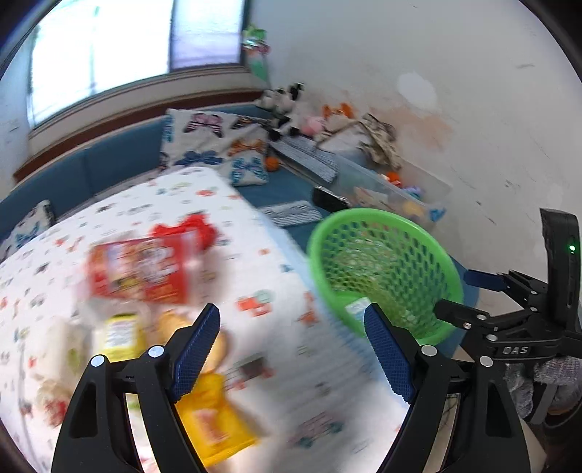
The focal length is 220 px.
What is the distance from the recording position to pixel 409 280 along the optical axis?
0.423 m

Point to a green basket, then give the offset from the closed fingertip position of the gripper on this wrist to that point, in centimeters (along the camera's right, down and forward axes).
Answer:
(382, 269), offset (20.7, 1.4, 34.1)

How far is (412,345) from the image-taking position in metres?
0.077

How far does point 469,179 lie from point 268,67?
1.485 m

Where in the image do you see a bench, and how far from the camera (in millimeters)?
(276, 276), 288 millimeters

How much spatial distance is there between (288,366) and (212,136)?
1.133 metres

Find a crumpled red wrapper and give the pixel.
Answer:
(192, 227)

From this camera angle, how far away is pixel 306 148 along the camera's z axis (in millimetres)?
1079

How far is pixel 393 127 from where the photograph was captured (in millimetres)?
797

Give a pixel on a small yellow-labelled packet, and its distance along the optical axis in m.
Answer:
(120, 333), 0.145 m

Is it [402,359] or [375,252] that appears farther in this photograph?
[375,252]

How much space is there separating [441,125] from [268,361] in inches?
38.01

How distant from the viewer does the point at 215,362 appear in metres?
0.190

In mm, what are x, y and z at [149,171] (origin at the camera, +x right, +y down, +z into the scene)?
(-759, -409, 986)

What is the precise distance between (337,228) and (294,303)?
0.179 metres

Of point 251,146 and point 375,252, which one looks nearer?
point 375,252

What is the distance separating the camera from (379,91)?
792 millimetres

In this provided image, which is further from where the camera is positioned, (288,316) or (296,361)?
(288,316)

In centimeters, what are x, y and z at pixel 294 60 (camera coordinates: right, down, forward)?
(2.8, -119.8, 106.1)

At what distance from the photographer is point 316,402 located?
0.583 feet

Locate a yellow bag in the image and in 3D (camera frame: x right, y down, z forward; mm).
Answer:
(215, 429), at (-58, 140, 124)

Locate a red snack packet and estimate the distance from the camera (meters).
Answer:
(140, 271), 0.174 meters

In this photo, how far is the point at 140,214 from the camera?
371 millimetres
